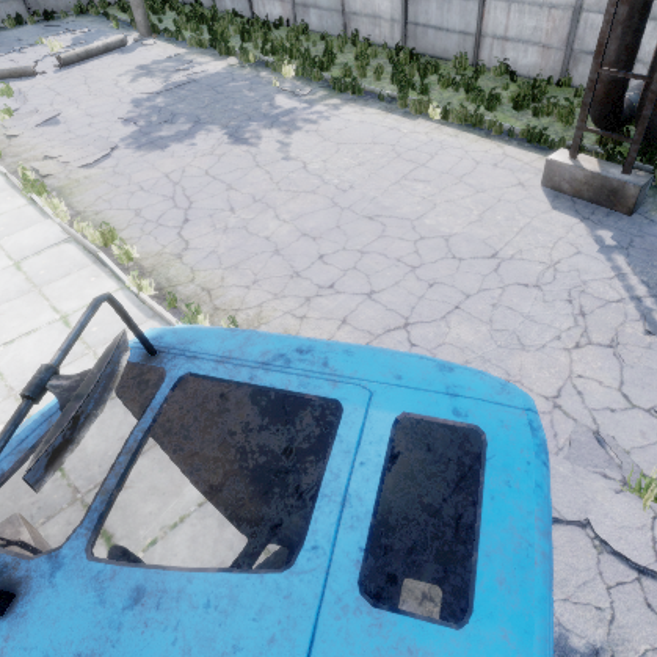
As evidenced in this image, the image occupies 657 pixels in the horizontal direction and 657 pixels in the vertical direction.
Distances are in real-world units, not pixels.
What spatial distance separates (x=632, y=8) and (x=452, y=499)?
27.9 feet

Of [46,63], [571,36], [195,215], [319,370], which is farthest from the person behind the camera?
[46,63]

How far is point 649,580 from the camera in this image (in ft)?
14.4

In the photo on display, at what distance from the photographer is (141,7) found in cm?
1933

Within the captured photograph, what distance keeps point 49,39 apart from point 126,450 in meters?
22.7

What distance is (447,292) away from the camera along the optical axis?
7.40 m

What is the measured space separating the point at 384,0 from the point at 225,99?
6.87 metres

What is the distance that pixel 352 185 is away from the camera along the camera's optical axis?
999 cm

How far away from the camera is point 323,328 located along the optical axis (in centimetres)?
704

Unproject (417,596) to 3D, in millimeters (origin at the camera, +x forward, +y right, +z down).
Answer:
(4500, 797, 2332)

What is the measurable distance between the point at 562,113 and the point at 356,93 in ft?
18.0

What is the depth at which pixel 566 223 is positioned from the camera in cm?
850

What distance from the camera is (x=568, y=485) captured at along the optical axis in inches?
199

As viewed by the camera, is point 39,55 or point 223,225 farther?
point 39,55

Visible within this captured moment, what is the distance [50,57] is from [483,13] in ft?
50.6

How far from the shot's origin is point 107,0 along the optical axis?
25171 mm

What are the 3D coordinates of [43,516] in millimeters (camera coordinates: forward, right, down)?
(5376, -2860, 1873)

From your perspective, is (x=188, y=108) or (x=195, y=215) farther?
(x=188, y=108)

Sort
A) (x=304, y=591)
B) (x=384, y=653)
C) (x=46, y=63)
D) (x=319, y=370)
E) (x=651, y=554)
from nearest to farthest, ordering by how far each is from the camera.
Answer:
(x=384, y=653), (x=304, y=591), (x=319, y=370), (x=651, y=554), (x=46, y=63)

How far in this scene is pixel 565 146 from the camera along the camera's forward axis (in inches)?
413

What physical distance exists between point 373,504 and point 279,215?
8175 millimetres

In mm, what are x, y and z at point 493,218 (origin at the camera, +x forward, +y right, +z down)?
(8767, 2978, -2001)

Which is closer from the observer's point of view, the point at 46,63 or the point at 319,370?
the point at 319,370
